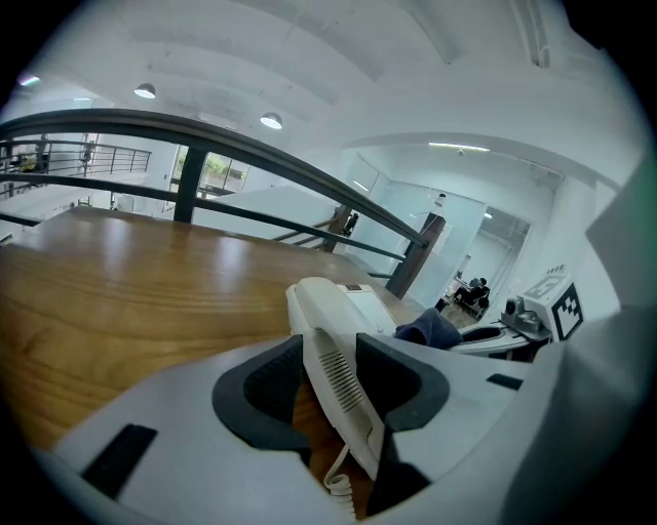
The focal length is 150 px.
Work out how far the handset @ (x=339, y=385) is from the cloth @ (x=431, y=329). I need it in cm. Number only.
11.9
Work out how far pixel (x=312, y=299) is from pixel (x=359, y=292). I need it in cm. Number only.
12.4
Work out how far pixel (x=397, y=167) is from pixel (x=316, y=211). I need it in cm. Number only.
354.8
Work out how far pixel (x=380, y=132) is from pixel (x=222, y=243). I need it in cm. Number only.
302.2
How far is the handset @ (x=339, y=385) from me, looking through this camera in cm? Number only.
10.9
